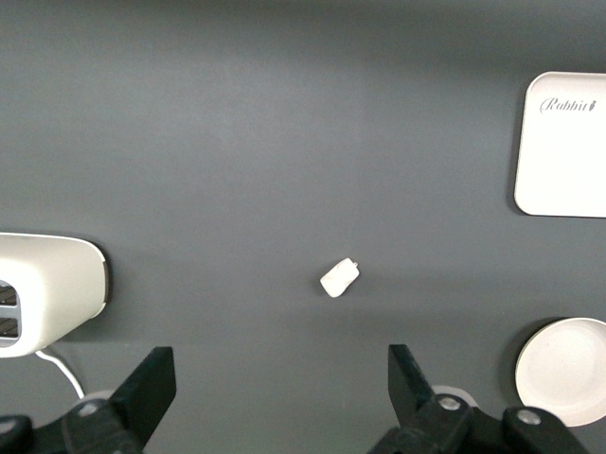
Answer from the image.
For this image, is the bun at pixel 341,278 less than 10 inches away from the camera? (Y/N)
N.
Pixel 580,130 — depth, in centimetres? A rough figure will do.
58 centimetres.
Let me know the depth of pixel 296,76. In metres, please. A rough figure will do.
0.57 metres.
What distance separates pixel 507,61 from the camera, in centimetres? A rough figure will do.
57 centimetres.
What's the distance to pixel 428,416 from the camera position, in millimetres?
101 millimetres.
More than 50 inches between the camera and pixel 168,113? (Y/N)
N.
